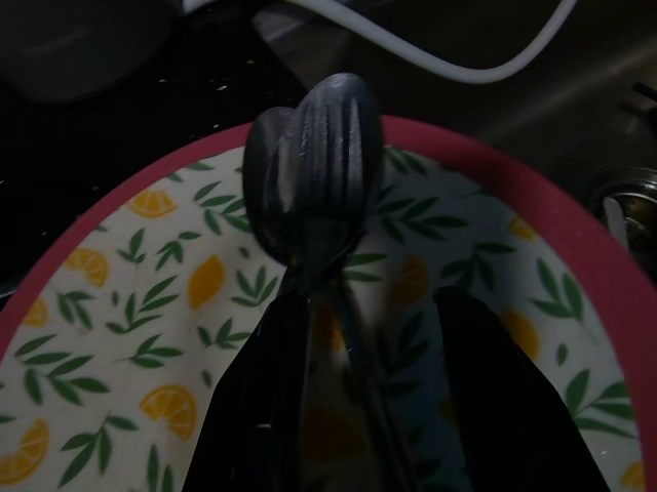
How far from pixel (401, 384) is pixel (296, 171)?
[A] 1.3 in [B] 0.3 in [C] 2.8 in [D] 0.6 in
[C]
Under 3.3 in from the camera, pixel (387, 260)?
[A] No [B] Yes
[A]
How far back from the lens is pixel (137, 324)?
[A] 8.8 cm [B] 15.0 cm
[B]
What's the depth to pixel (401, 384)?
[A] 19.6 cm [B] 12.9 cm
[B]
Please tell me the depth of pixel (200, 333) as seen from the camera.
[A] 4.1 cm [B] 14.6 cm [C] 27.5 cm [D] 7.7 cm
[B]
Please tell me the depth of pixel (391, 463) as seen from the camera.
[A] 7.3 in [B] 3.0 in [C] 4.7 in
[C]
